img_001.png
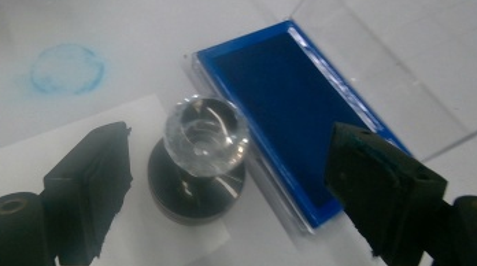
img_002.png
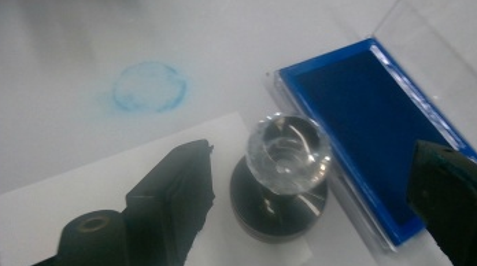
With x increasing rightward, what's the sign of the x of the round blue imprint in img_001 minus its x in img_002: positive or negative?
negative
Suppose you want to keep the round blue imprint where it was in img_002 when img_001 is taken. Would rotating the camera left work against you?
no
